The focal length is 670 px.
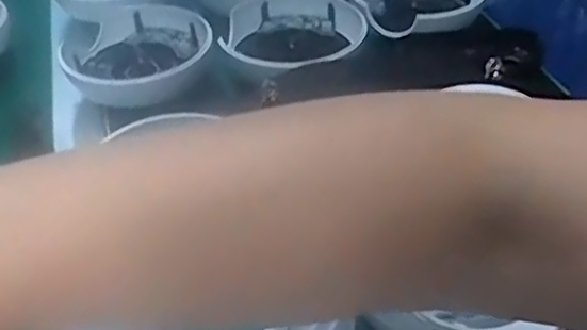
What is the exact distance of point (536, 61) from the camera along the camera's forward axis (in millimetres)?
557

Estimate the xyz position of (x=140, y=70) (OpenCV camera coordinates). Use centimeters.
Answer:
(-12.8, -7.9, 56.5)

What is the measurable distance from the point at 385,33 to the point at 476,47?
0.076 meters

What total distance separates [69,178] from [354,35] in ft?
1.346

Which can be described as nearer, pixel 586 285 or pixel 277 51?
pixel 586 285

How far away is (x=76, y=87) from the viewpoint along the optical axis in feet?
1.726

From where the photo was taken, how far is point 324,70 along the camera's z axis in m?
0.507

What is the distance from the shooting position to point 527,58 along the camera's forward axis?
1.797 ft

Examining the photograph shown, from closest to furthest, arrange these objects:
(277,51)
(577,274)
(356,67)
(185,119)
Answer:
(577,274) < (185,119) < (356,67) < (277,51)

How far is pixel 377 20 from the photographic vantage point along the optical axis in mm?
577

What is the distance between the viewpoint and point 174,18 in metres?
0.570

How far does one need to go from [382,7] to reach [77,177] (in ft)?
1.469

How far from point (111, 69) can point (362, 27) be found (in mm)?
212

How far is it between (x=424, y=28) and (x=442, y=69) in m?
0.038

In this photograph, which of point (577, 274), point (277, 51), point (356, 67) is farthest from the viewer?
point (277, 51)

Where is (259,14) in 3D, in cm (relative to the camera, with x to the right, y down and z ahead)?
(-2.9, -12.7, 57.2)

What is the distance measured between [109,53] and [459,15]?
0.291 metres

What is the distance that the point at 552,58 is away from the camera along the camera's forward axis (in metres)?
1.023

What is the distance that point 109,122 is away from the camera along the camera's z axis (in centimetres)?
53.2

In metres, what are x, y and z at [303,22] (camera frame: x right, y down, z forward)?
(0.008, -0.122, 0.578)

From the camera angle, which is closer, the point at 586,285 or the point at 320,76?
the point at 586,285

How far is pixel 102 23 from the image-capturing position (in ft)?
1.922

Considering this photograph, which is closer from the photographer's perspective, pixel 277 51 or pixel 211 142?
pixel 211 142
